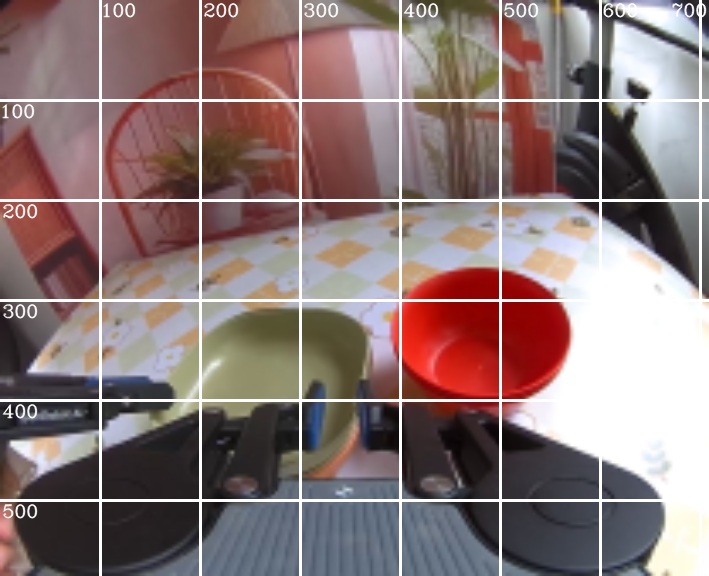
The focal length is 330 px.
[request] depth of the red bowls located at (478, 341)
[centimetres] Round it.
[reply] Roughly 25 cm from the viewpoint.
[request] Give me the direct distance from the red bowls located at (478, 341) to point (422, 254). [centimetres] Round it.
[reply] Around 17 cm, point to point.
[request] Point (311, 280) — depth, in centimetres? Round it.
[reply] Its depth is about 39 cm.
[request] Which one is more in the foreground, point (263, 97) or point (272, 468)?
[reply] Point (272, 468), it seems.
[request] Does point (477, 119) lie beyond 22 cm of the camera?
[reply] yes
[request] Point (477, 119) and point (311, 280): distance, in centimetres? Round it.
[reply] Approximately 48 cm.
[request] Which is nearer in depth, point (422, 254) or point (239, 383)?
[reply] Point (239, 383) is in front.
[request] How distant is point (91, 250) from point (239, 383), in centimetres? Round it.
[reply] My estimate is 69 cm.
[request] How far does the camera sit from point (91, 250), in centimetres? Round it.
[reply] Maybe 63 cm.
